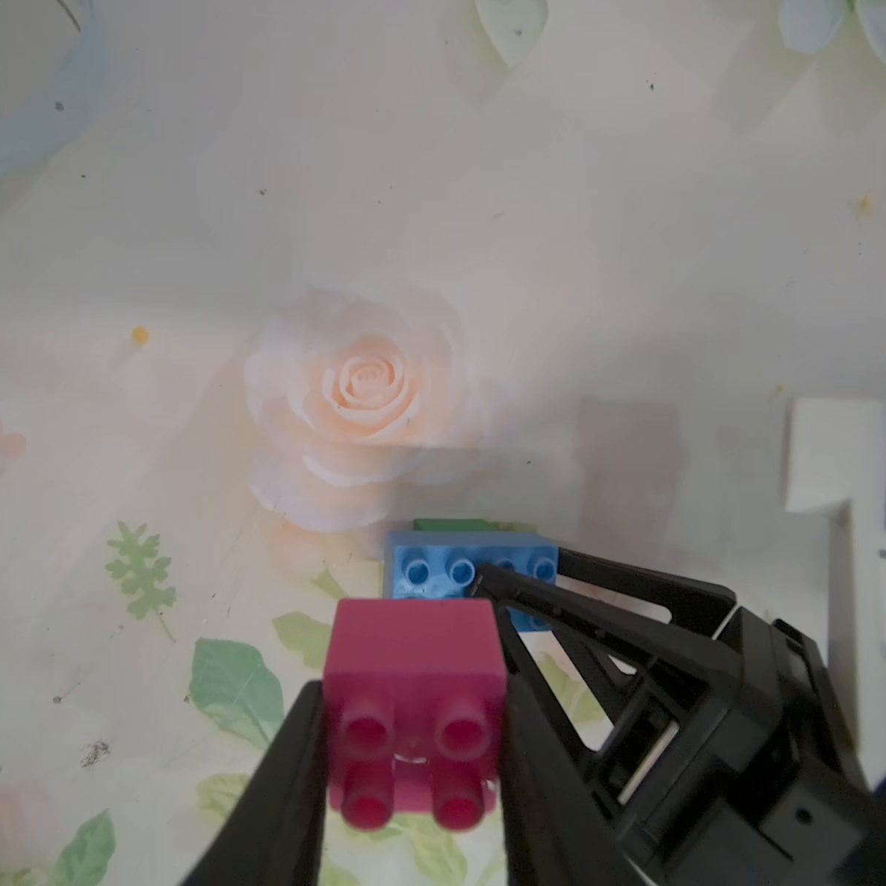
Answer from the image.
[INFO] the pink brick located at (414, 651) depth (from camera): 8.9 cm
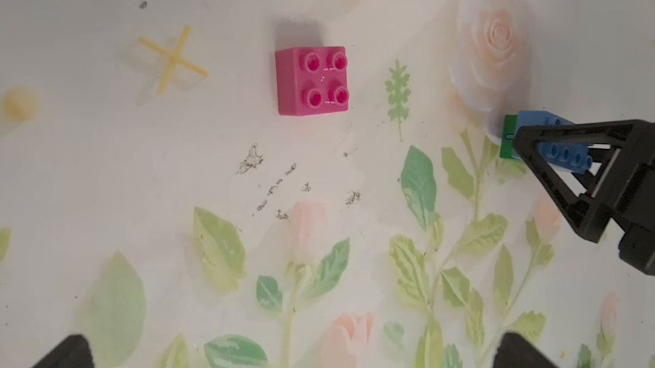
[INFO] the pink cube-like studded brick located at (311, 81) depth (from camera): 20.5 cm
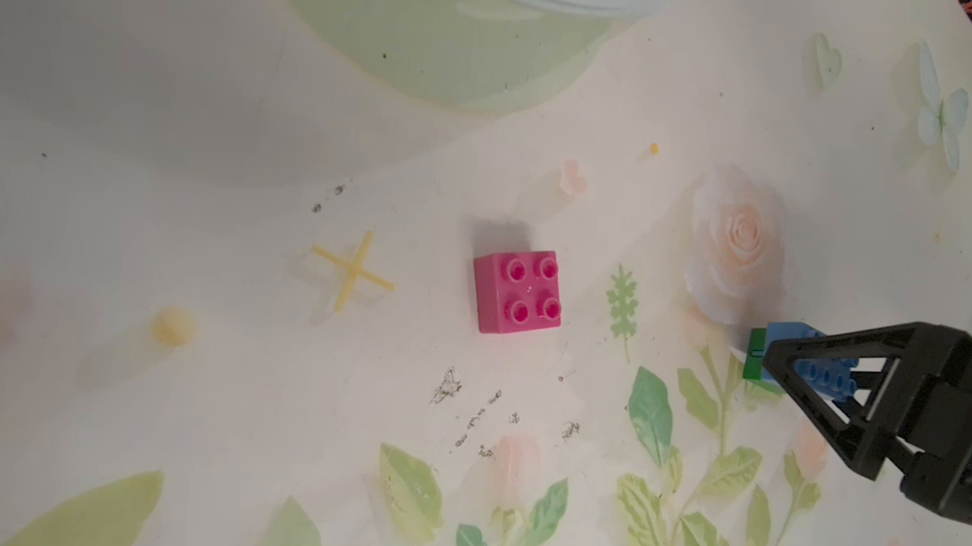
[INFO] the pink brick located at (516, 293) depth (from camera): 21.0 cm
